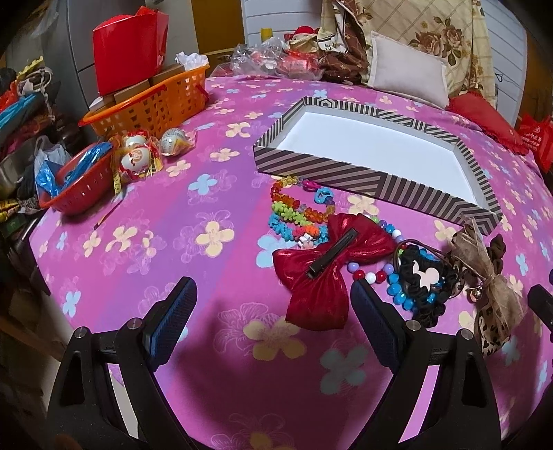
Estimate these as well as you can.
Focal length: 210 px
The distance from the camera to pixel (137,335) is 6cm.
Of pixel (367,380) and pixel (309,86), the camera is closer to pixel (367,380).
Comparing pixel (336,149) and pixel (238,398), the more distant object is pixel (336,149).
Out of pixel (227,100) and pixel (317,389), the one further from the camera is pixel (227,100).
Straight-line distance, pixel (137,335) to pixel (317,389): 12cm.
